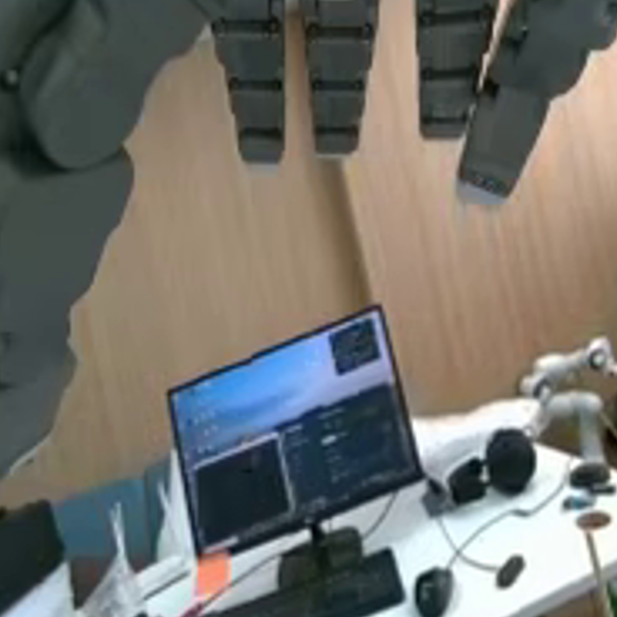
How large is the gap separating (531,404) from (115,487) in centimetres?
203.2

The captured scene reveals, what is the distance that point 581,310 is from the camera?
9.430 feet

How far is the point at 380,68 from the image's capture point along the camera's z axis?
2.758m

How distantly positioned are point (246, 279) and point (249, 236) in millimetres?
206

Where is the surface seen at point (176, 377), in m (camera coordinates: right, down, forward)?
(-0.792, 0.310, 2.749)

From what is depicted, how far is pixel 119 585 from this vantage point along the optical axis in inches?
41.67

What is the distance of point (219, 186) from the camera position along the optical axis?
9.371 feet

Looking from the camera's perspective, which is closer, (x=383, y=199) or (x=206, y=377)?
(x=206, y=377)

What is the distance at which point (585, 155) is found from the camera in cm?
296.5

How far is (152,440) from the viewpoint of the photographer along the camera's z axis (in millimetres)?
2706

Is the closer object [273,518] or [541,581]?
[541,581]

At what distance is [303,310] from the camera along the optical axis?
285.4 centimetres

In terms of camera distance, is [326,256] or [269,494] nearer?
[269,494]

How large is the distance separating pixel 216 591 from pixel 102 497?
1.531 metres

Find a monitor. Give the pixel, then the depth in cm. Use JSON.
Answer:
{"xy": [290, 430], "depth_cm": 107.6}

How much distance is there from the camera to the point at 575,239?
290.4 centimetres

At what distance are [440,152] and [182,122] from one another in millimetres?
1591

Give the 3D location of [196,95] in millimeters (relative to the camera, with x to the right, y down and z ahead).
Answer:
(-705, -1007, 2883)
